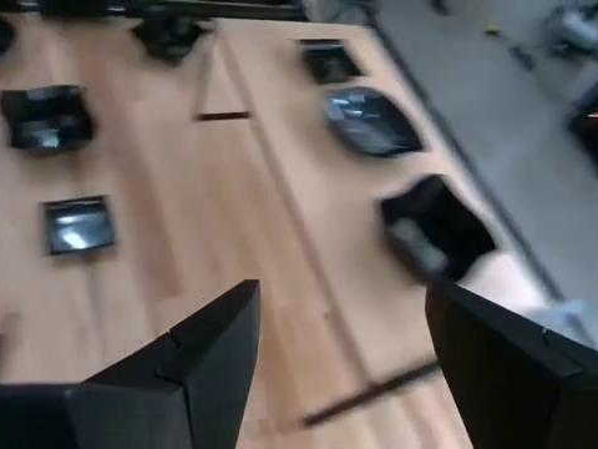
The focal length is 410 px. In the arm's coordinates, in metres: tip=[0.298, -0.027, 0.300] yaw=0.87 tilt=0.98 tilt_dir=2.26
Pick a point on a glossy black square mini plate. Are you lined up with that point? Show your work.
Glossy black square mini plate: pixel (81, 232)
Spot straight below the gripper: (233, 437)
Gap right in the picture ≈ -0.175 m
Gap up in the picture ≈ 0.176 m
Picture right, in the arm's axes = (cos(yaw), sin(yaw)) = (cos(0.87), sin(0.87)) = (0.645, 0.764)
Picture up, in the arm's axes = (-sin(yaw), cos(yaw)) = (-0.764, 0.645)
Move = gap right × picture right + gap up × picture up = -0.175 × (0.645, 0.764) + 0.176 × (-0.764, 0.645) = (-0.247, -0.020) m
Goal = tip + move = (0.298, -0.027) + (-0.247, -0.020) = (0.051, -0.047) m
Length of the move = √((-0.247)² + (-0.020)²) = 0.248 m
Lined up (within 0.02 m)? 0.248 ≥ 0.02, so no
